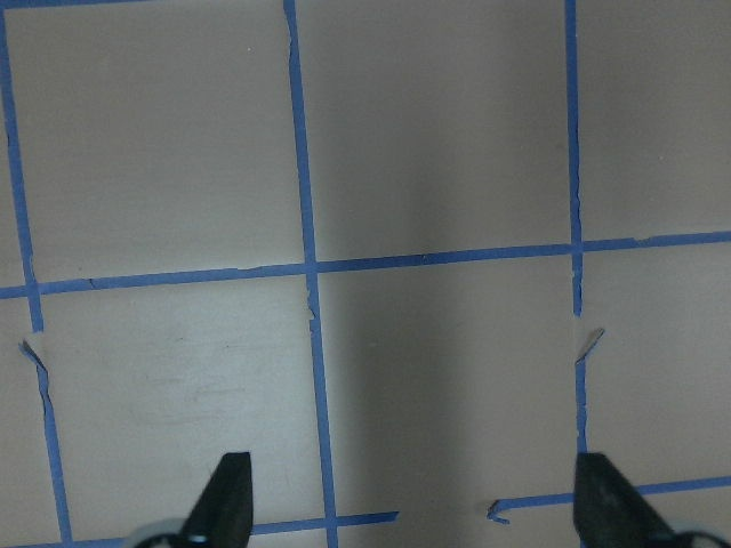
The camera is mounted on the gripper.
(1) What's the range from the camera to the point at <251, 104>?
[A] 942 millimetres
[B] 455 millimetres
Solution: [B]
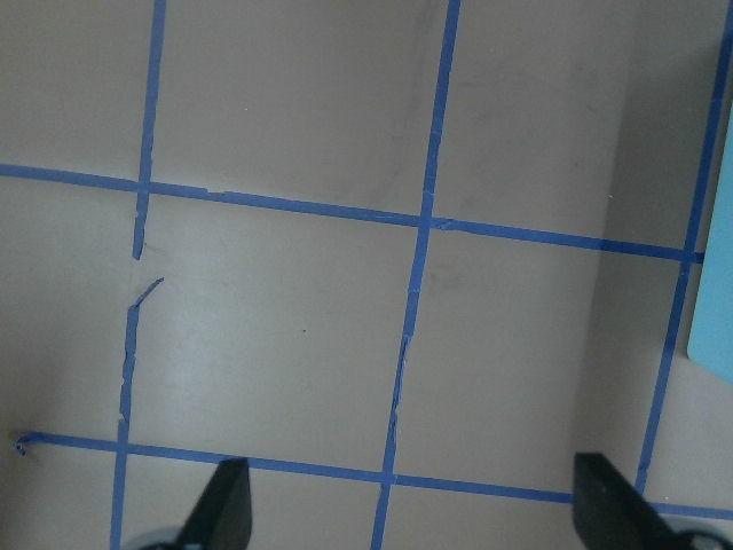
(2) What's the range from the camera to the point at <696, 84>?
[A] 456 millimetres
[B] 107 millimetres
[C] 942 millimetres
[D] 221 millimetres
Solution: [A]
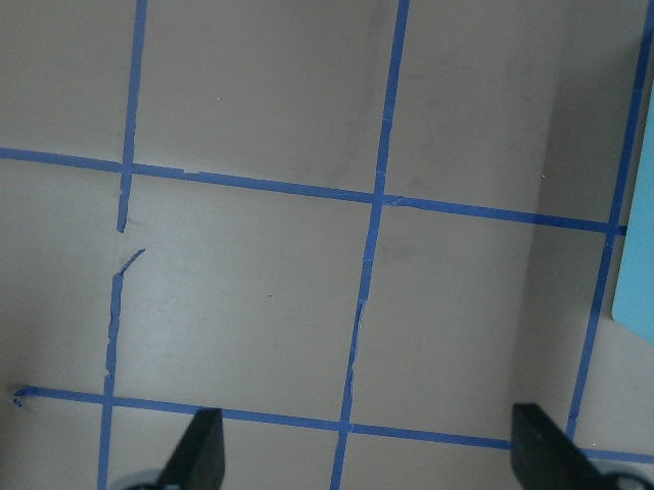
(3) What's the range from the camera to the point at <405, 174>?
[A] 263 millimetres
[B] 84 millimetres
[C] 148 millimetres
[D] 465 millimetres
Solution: [D]
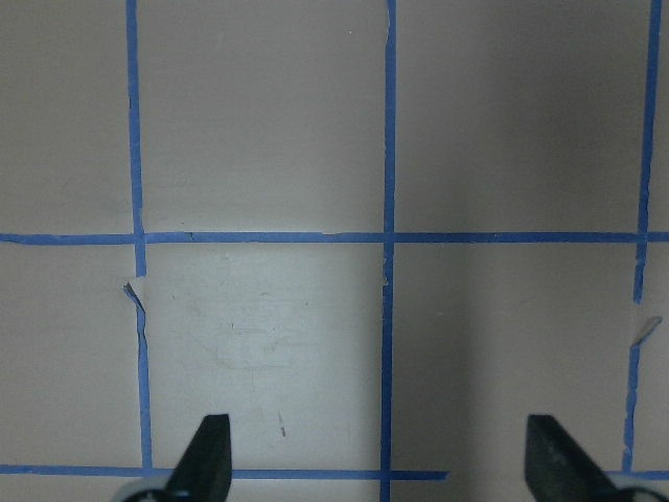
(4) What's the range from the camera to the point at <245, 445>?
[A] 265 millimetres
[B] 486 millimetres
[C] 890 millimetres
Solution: [B]
